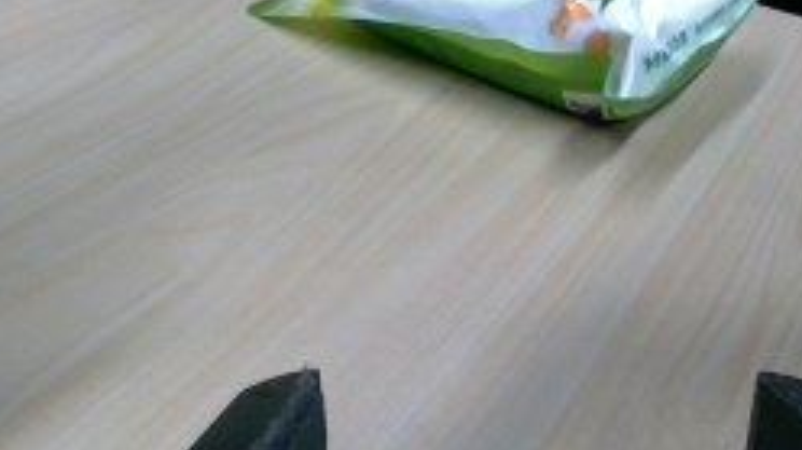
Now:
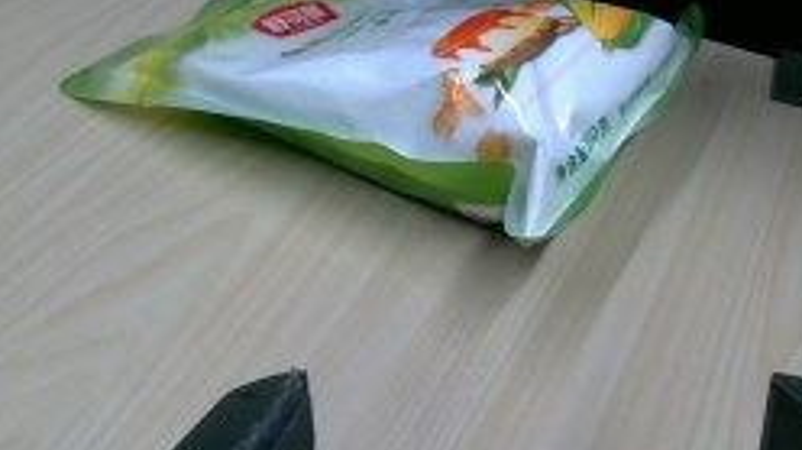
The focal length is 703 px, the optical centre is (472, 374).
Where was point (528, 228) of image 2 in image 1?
[621, 99]
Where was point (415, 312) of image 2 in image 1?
[525, 168]
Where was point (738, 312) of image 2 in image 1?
[783, 190]
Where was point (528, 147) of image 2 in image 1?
[624, 40]
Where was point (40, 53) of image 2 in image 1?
out of view
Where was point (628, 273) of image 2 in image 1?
[695, 158]
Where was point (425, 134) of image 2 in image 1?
[543, 34]
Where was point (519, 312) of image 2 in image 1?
[606, 175]
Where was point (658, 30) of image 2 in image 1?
out of view
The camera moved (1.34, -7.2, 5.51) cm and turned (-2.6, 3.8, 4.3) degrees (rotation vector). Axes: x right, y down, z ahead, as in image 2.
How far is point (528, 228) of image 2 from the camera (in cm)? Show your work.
Same point in image 1: (621, 99)
Lens distortion: small
With the camera's turn undone = (621, 99) rotated by (2.6, -3.8, -4.3) degrees = (553, 56)
Disparity in y = 56 − 228 = -172 px
Pixels from centre = 56 − 374 = -318 px
Depth = (focal length × move down − pixels from centre × move ahead) / disparity = (703 × (-7.2) − (-318) × 5.51) / (-172) = (-5061.6 − (-1752.18)) / (-172) = -3309.42 / (-172) = 19.2 cm
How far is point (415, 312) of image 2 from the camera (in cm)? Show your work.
Same point in image 1: (525, 168)
Lens distortion: small
With the camera's turn undone = (525, 168) rotated by (2.6, -3.8, -4.3) degrees = (462, 132)
Disparity in y = 132 − 312 = -180 px
Pixels from centre = 132 − 374 = -242 px
Depth = (focal length × move down − pixels from centre × move ahead) / disparity = (703 × (-7.2) − (-242) × 5.51) / (-180) = (-5061.6 − (-1333.42)) / (-180) = -3728.18 / (-180) = 20.7 cm
